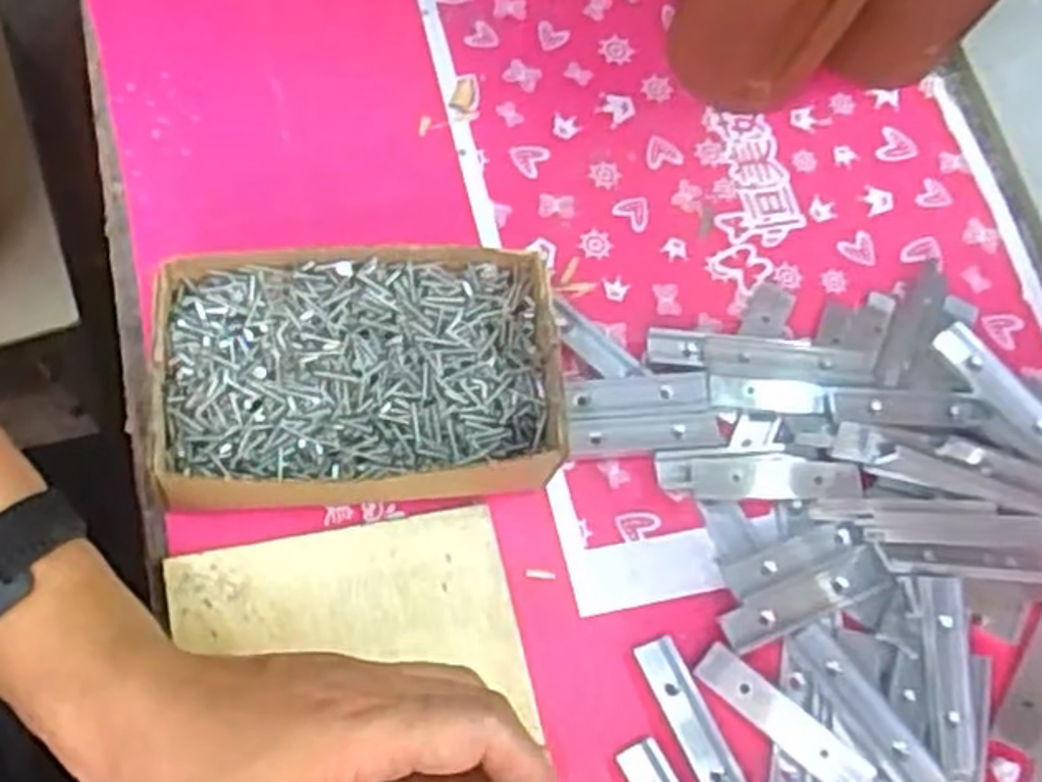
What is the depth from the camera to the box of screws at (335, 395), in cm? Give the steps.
Edge pixels: (152, 379), (562, 366)
Real size across the view ≈ 18.5 cm
Size in pixels = √((562 − 152)² + (379 − 366)²) = 410 px
Focal length ≈ 1040 px
Distance = focal length × real size ÷ size in pixels = 1040 × 18.5 ÷ 410 = 46.9 cm
